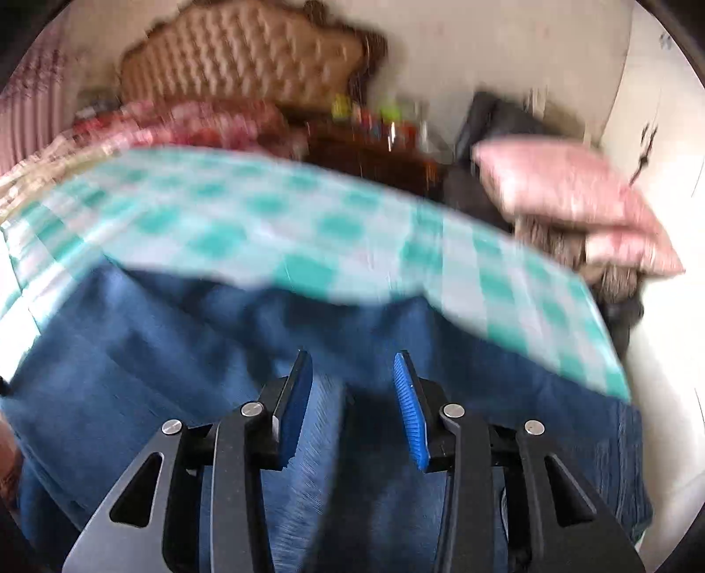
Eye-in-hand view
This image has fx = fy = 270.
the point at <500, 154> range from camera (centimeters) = 70.5
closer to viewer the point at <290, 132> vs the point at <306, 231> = point at <306, 231>
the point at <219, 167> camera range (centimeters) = 44.2
